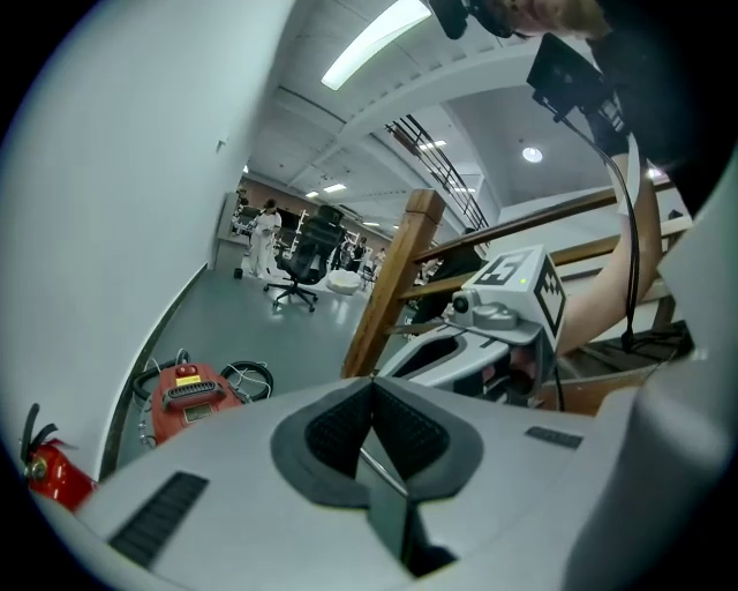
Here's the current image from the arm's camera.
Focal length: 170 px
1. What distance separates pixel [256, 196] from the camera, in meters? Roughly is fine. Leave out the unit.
4.4
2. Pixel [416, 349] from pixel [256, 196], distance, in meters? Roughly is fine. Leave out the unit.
6.4
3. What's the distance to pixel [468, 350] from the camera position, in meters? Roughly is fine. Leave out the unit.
0.1
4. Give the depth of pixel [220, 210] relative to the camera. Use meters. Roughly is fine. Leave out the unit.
1.7
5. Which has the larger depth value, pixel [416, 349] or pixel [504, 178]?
pixel [504, 178]
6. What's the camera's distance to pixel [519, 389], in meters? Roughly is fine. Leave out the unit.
0.1
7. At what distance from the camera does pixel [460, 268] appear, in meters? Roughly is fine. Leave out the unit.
1.8
